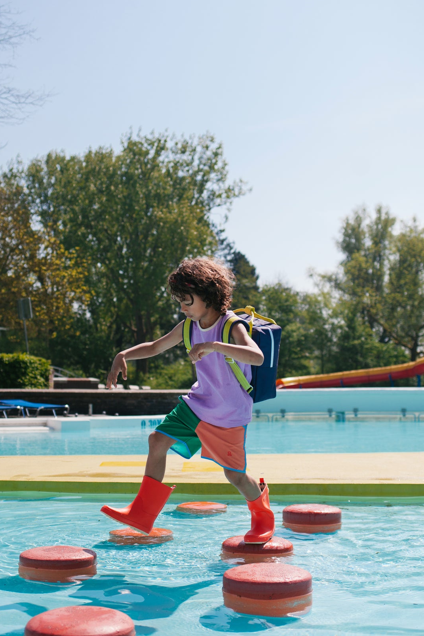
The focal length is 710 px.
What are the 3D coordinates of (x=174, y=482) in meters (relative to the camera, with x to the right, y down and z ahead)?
(-0.30, 1.30, 5.54)

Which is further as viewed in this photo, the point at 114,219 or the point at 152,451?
the point at 114,219

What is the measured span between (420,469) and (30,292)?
2232cm

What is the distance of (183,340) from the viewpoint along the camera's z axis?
12.3 ft

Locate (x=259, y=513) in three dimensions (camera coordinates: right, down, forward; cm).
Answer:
(25, 105, 377)

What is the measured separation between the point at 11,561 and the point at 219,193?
35010 millimetres

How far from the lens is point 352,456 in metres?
7.26

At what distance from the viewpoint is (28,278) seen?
88.0 ft

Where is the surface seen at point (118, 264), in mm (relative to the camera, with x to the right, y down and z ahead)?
(-4358, -2511, 33115)

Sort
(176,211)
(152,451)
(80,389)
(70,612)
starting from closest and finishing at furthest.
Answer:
(70,612) → (152,451) → (80,389) → (176,211)

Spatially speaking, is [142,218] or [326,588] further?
[142,218]

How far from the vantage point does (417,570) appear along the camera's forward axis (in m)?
3.53

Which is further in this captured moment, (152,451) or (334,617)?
(152,451)

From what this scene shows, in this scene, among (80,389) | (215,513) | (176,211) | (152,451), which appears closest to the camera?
(152,451)

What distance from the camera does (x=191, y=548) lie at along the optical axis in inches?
158

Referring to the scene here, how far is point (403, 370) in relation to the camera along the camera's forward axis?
89.4ft

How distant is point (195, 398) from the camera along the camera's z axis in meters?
3.70

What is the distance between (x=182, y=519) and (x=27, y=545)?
1.14 m

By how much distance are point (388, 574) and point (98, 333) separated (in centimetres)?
3368

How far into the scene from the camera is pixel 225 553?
3782mm

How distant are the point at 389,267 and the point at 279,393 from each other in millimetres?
20208

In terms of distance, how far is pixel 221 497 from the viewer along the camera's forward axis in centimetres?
555

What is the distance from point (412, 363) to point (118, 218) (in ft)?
48.0
